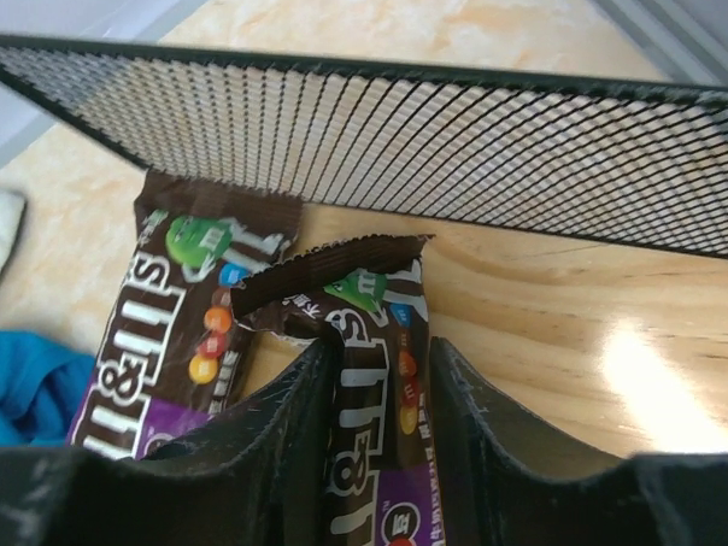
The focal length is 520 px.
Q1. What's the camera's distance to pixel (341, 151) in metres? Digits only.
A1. 0.134

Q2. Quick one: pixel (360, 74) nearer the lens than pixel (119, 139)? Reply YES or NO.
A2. YES

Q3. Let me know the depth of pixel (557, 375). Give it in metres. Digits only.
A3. 0.149

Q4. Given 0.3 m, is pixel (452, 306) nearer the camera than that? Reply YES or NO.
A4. YES

